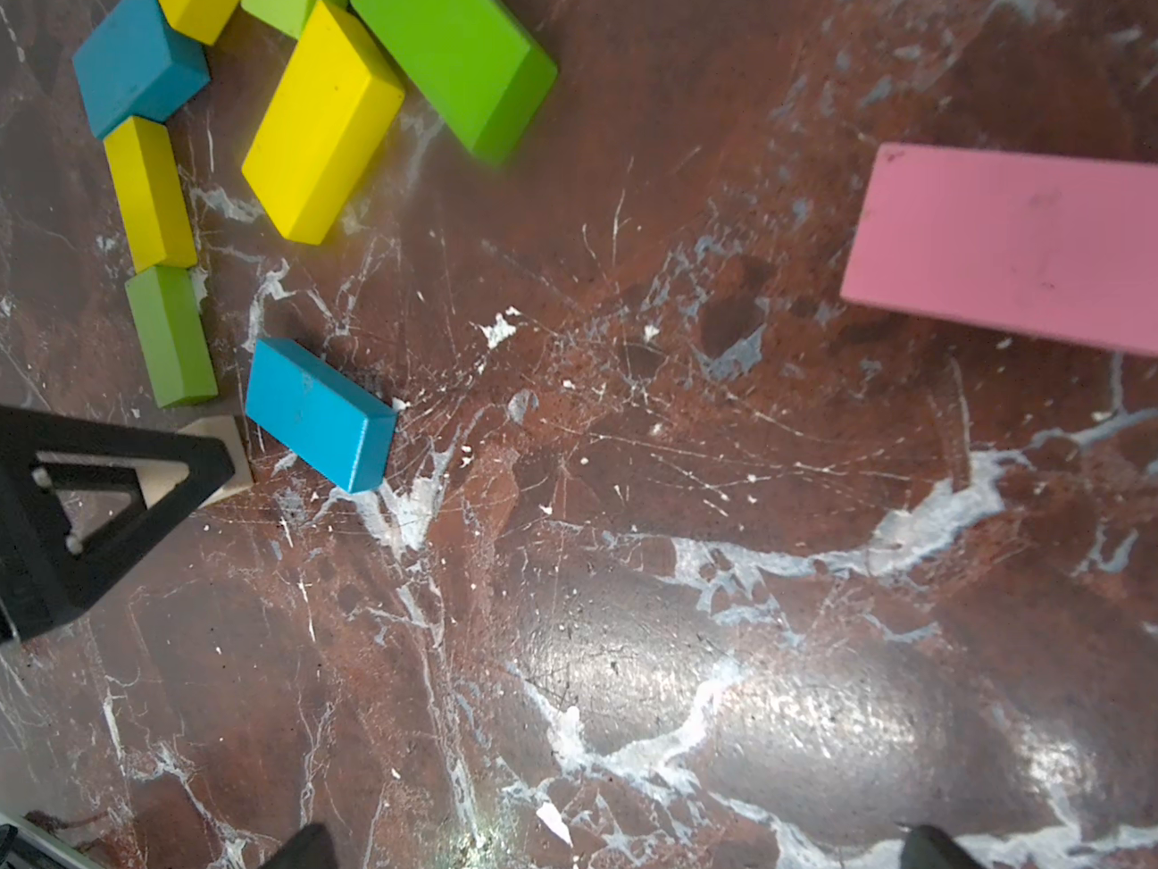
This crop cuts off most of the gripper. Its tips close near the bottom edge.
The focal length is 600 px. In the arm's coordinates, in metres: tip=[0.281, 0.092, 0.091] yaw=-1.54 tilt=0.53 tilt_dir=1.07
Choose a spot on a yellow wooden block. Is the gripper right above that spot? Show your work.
Yellow wooden block: pixel (340, 87)
Going straight down, the gripper lands at: (756, 637)
Gap right in the picture ≈ -0.129 m
Gap up in the picture ≈ 0.147 m
Picture right, in the arm's axes = (cos(yaw), sin(yaw)) = (cos(-1.54), sin(-1.54)) = (0.031, -1.000)
Picture up, in the arm's axes = (-sin(yaw), cos(yaw)) = (1.000, 0.031)
Move = gap right × picture right + gap up × picture up = -0.129 × (0.031, -1.000) + 0.147 × (1.000, 0.031) = (0.143, 0.134) m
Target = tip + move = (0.281, 0.092) + (0.143, 0.134) = (0.424, 0.226) m
Length of the move = √(0.143² + 0.134²) = 0.196 m
Lined up (within 0.02 m)? 0.196 ≥ 0.02, so no
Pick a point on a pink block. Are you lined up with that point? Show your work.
Pink block: pixel (1060, 247)
Going straight down, the gripper lands at: (756, 637)
Gap right in the picture ≈ 0.057 m
Gap up in the picture ≈ 0.090 m
Picture right, in the arm's axes = (cos(yaw), sin(yaw)) = (cos(-1.54), sin(-1.54)) = (0.031, -1.000)
Picture up, in the arm's axes = (-sin(yaw), cos(yaw)) = (1.000, 0.031)
Move = gap right × picture right + gap up × picture up = 0.057 × (0.031, -1.000) + 0.090 × (1.000, 0.031) = (0.092, -0.054) m
Target = tip + move = (0.281, 0.092) + (0.092, -0.054) = (0.373, 0.038) m
Length of the move = √(0.092² + (-0.054)²) = 0.107 m
Lined up (within 0.02 m)? 0.107 ≥ 0.02, so no
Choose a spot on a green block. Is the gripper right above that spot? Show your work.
Green block: pixel (435, 17)
Going straight down, the gripper lands at: (756, 637)
Gap right in the picture ≈ -0.090 m
Gap up in the picture ≈ 0.156 m
Picture right, in the arm's axes = (cos(yaw), sin(yaw)) = (cos(-1.54), sin(-1.54)) = (0.031, -1.000)
Picture up, in the arm's axes = (-sin(yaw), cos(yaw)) = (1.000, 0.031)
Move = gap right × picture right + gap up × picture up = -0.090 × (0.031, -1.000) + 0.156 × (1.000, 0.031) = (0.153, 0.095) m
Target = tip + move = (0.281, 0.092) + (0.153, 0.095) = (0.434, 0.187) m
Length of the move = √(0.153² + 0.095²) = 0.180 m
Lined up (within 0.02 m)? 0.180 ≥ 0.02, so no
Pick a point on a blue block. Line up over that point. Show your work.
Blue block: pixel (310, 407)
Going straight down, the gripper lands at: (756, 637)
Gap right in the picture ≈ -0.157 m
Gap up in the picture ≈ 0.057 m
Picture right, in the arm's axes = (cos(yaw), sin(yaw)) = (cos(-1.54), sin(-1.54)) = (0.031, -1.000)
Picture up, in the arm's axes = (-sin(yaw), cos(yaw)) = (1.000, 0.031)
Move = gap right × picture right + gap up × picture up = -0.157 × (0.031, -1.000) + 0.057 × (1.000, 0.031) = (0.052, 0.159) m
Target = tip + move = (0.281, 0.092) + (0.052, 0.159) = (0.333, 0.251) m
Length of the move = √(0.052² + 0.159²) = 0.167 m
Lined up before the move (within 0.02 m)? 0.167 ≥ 0.02, so no
